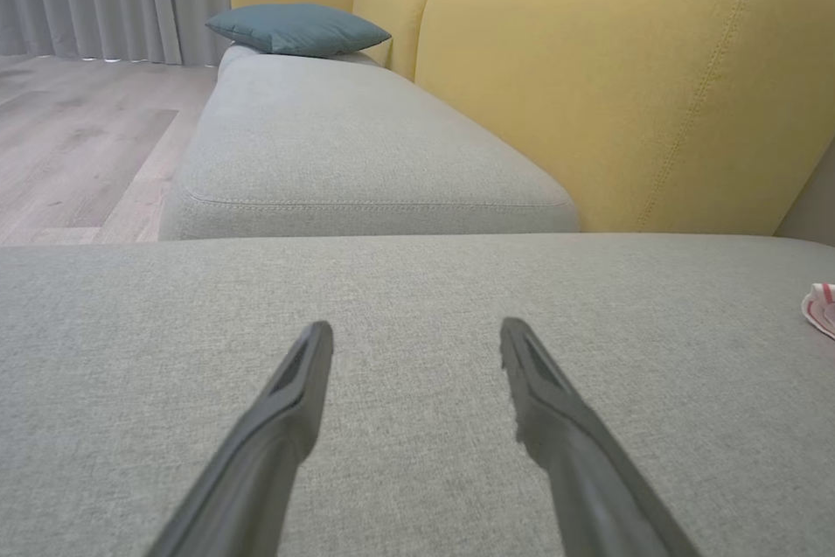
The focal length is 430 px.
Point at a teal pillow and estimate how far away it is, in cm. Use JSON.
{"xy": [283, 29], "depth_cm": 134.5}
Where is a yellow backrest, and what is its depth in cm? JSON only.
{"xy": [664, 74], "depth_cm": 52.4}
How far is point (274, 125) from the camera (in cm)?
61.4
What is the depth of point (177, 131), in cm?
168.4
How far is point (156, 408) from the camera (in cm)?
17.8
